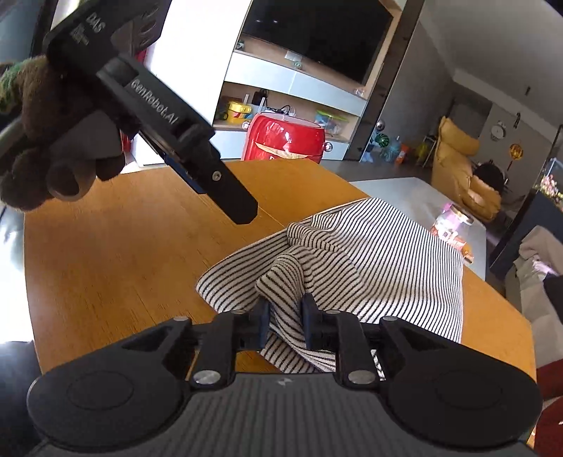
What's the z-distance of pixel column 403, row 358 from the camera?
6.2 centimetres
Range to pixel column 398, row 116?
340.2 centimetres
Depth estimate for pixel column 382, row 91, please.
246.3 centimetres
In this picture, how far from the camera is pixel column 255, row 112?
189.8 centimetres
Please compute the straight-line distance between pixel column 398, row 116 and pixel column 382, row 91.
114.4 centimetres
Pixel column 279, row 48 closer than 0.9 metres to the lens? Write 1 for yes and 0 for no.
0
